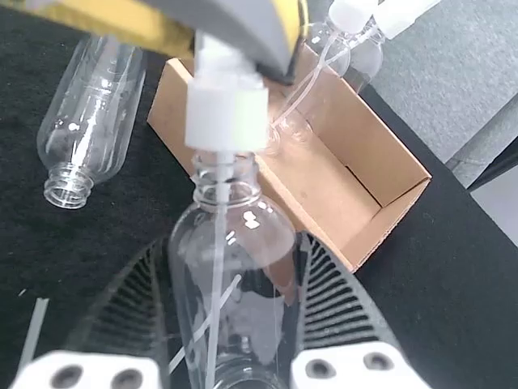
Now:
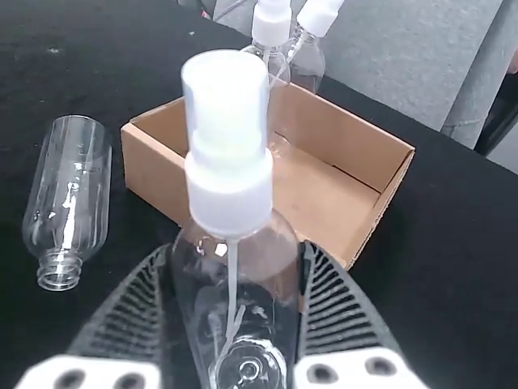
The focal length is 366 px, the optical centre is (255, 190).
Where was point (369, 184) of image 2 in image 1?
[373, 194]
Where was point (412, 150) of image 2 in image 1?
[428, 177]
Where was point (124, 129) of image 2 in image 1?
[168, 62]
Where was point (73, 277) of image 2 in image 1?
[80, 197]
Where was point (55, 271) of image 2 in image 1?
[64, 186]
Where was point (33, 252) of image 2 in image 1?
[44, 161]
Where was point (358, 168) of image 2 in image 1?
[371, 176]
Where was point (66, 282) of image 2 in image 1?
[72, 201]
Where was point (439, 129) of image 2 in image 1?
[445, 160]
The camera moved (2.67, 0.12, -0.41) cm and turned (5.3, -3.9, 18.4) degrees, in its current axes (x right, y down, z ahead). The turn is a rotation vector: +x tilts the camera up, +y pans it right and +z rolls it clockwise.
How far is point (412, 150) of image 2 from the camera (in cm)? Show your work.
Same point in image 1: (428, 177)
Lens distortion: small
Without the rotation = (428, 177) rotated by (-5.3, 3.9, -18.4) degrees = (450, 151)
Shift in x = 450 - 412 = 38 px
Pixels from centre = 450 - 255 = 195 px
Depth = (focal length * move right - pixels from centre * move ahead) / shift = (366 * 2.67 - 195 * (-0.41)) / 38 = (977.22 - (-79.95)) / 38 = 1057.17 / 38 = 27.8 cm
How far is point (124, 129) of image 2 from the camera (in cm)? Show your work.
Same point in image 1: (168, 62)
Lens distortion: small
Without the rotation = (168, 62) rotated by (-5.3, 3.9, -18.4) degrees = (166, 129)
Shift in x = 166 - 124 = 42 px
Pixels from centre = 166 - 255 = -89 px
Depth = (focal length * move right - pixels from centre * move ahead) / shift = (366 * 2.67 - (-89) * (-0.41)) / 42 = (977.22 - 36.49) / 42 = 940.73 / 42 = 22.4 cm
